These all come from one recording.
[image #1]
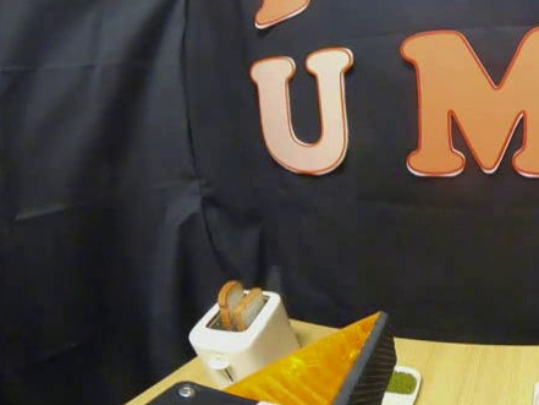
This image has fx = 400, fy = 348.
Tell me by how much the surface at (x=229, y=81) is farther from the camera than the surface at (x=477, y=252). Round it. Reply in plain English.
Subtracting the depth of the surface at (x=477, y=252) from that of the surface at (x=229, y=81) gives 33 cm.

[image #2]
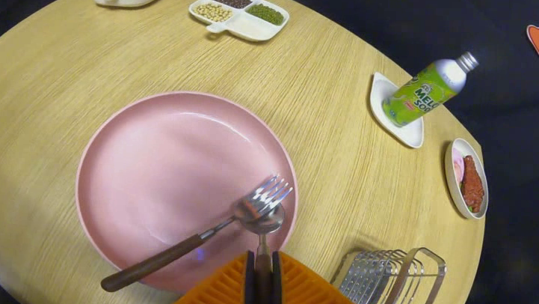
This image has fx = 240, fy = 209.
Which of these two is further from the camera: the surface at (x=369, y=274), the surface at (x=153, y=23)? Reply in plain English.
When the surface at (x=369, y=274) and the surface at (x=153, y=23) are compared by camera distance, the farther is the surface at (x=153, y=23).

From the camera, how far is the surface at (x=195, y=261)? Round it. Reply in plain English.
The depth of the surface at (x=195, y=261) is 18 cm.

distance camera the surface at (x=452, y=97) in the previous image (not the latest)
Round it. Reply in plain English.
The picture puts the surface at (x=452, y=97) in the previous image (not the latest) at a depth of 62 cm.

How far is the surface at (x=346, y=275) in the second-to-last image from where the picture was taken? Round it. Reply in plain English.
The scene depth at the surface at (x=346, y=275) in the second-to-last image is 91 cm.

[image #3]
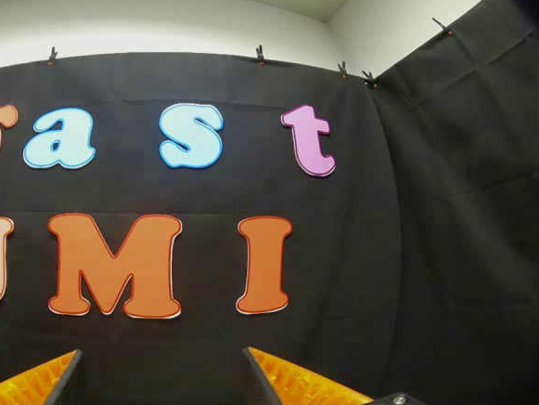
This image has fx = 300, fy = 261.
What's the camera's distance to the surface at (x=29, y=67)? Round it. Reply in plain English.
The estimated depth of the surface at (x=29, y=67) from the camera is 71 cm.

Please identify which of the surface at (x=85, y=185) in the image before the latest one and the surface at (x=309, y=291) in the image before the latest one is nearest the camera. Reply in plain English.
Weighing the surface at (x=85, y=185) in the image before the latest one against the surface at (x=309, y=291) in the image before the latest one for camera distance, the nearer is the surface at (x=309, y=291) in the image before the latest one.

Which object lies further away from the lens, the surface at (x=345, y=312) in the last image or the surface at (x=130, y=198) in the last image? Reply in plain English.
When the surface at (x=345, y=312) in the last image and the surface at (x=130, y=198) in the last image are compared by camera distance, the farther is the surface at (x=345, y=312) in the last image.

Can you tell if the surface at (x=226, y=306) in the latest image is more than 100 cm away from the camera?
no

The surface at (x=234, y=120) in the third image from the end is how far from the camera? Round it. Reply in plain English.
The depth of the surface at (x=234, y=120) in the third image from the end is 102 cm.

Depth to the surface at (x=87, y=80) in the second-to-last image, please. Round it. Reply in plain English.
The distance from the camera to the surface at (x=87, y=80) in the second-to-last image comes out to 22 cm.

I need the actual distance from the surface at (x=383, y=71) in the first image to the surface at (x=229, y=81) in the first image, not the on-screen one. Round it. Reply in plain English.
Straight-line distance, the surface at (x=383, y=71) in the first image to the surface at (x=229, y=81) in the first image: 45 cm.

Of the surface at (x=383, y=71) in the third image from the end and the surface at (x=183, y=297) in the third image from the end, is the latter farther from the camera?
yes

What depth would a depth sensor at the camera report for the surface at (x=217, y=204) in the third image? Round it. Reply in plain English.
Measured from the camera, the surface at (x=217, y=204) in the third image is 78 cm away.

